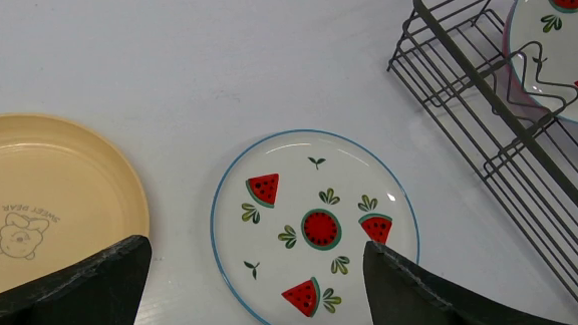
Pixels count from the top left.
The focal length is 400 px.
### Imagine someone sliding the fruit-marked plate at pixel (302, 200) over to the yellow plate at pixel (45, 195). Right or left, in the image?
Left.

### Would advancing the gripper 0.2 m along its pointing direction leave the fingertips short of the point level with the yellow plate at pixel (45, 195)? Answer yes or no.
No.

